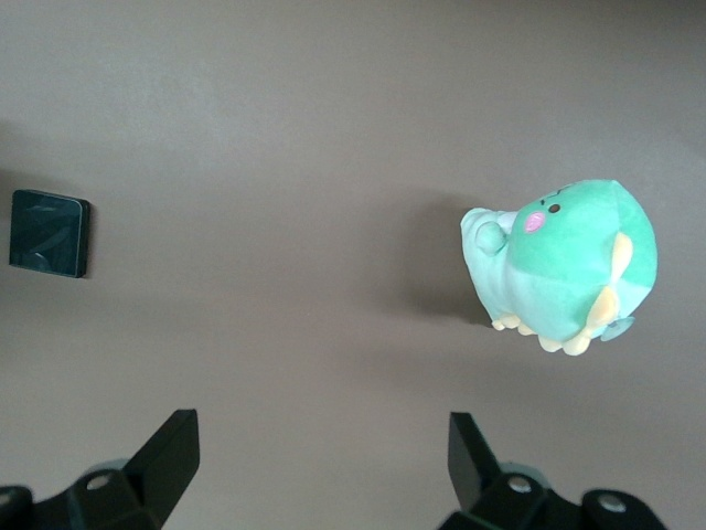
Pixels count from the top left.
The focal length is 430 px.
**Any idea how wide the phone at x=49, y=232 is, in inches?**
roughly 3.1 in

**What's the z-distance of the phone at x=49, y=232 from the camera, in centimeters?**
That's 44.4 cm.

